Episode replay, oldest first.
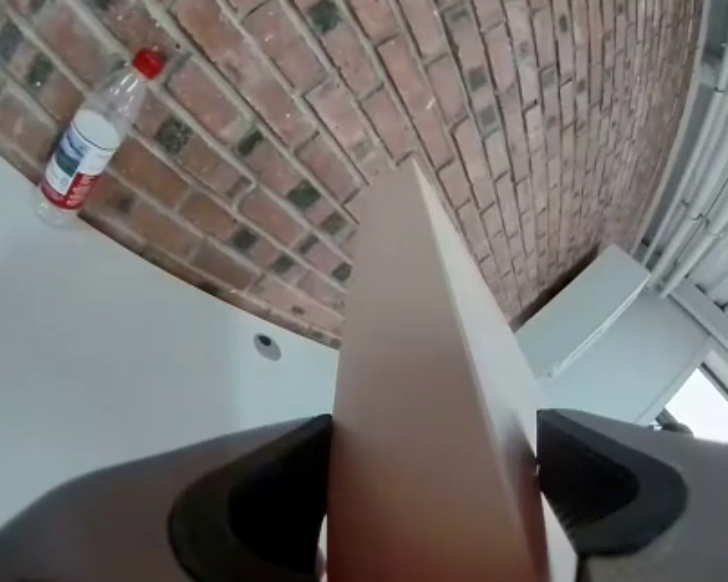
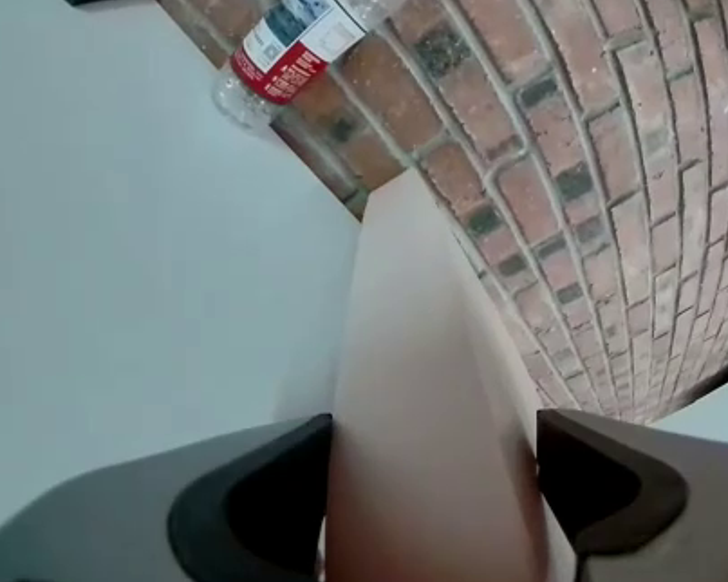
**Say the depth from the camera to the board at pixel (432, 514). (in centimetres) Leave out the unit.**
5.6

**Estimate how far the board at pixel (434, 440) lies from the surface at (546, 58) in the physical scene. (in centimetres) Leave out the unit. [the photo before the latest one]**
65.7

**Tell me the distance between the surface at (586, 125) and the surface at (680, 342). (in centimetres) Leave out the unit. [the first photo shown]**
236.5

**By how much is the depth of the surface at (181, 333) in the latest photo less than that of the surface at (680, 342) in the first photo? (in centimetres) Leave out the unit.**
117.5

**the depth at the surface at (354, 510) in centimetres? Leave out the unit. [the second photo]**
6.8

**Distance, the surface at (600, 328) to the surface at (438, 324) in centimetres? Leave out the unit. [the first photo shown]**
138.8

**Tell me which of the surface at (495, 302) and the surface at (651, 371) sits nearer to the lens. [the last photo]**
surface at (495, 302)

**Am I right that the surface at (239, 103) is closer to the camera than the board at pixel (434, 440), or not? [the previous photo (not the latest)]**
no

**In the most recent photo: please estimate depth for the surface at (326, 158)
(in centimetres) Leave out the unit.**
26.8

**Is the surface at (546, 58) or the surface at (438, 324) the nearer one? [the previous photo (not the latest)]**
surface at (438, 324)

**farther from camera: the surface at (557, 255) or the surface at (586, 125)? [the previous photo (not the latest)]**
surface at (557, 255)

